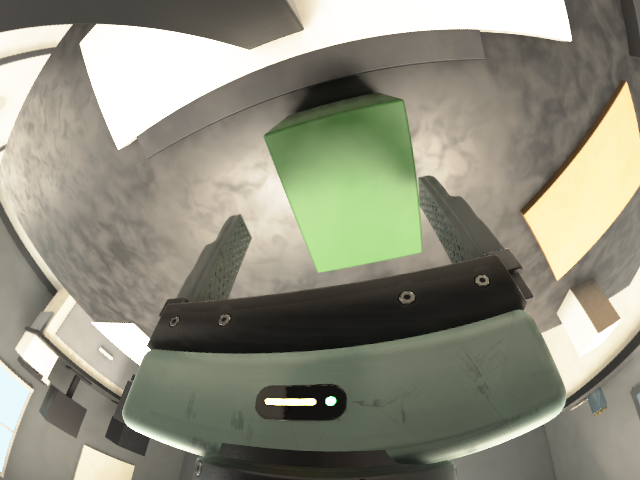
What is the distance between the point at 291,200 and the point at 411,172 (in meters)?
0.08

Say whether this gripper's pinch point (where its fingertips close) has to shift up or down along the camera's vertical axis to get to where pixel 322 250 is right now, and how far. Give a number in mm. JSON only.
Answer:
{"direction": "down", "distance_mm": 27}

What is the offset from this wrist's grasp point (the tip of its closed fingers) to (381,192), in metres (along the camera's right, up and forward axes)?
(0.036, 0.013, 0.013)

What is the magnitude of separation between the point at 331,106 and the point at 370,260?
12.7 cm

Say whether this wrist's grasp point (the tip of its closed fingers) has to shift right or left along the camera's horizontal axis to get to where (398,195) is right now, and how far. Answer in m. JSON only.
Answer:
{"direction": "right", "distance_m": 0.048}

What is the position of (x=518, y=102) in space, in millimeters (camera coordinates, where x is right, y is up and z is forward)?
(213, 148, 181)

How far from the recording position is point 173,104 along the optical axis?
0.620 feet

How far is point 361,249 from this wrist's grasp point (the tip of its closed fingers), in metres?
0.06

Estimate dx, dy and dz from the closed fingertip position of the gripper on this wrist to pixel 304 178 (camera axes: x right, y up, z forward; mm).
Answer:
(-16, 21, 10)

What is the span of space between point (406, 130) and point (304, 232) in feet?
0.33

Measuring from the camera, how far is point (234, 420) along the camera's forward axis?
41 millimetres

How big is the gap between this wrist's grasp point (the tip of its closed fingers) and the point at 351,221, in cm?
3.3

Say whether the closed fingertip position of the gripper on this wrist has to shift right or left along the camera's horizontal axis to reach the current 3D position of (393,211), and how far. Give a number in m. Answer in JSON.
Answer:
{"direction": "right", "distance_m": 0.047}

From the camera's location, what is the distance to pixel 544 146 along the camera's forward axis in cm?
20.3

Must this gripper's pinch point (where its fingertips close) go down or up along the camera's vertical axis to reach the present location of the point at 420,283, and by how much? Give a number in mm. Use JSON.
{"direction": "down", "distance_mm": 30}

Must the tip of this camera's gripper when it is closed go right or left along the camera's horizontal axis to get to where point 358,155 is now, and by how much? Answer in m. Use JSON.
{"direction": "right", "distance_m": 0.019}

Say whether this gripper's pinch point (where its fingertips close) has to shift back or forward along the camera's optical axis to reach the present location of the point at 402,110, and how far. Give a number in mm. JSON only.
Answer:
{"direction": "back", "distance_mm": 20}

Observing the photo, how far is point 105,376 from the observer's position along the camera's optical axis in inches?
64.50

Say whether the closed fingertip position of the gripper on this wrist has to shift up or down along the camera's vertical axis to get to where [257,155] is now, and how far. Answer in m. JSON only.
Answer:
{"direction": "up", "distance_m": 0.068}

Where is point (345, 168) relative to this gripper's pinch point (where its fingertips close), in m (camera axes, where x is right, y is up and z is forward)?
(0.011, 0.027, 0.005)
